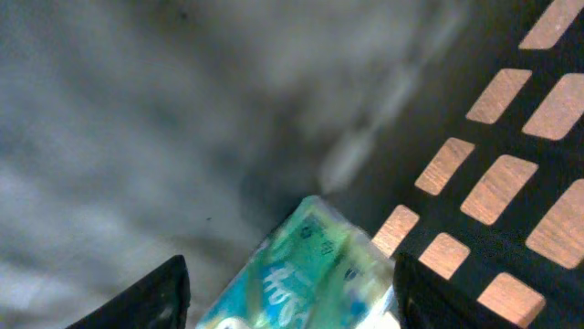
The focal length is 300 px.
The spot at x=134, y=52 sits twelve centimetres from the camera.
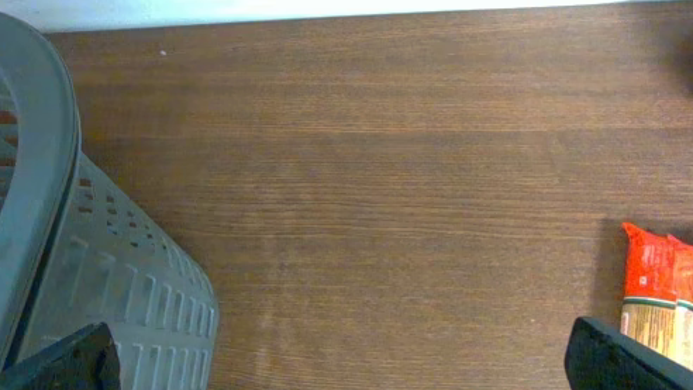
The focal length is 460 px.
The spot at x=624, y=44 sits forty-six centimetres from the camera.
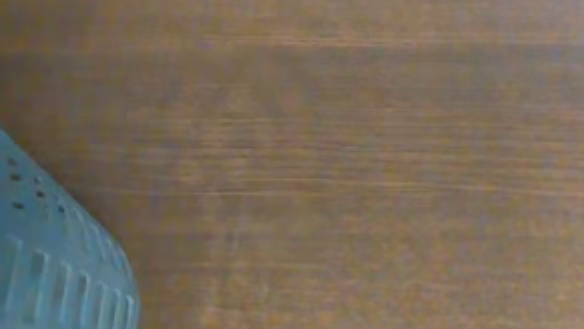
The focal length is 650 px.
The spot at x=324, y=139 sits forty-three centimetres from the camera.
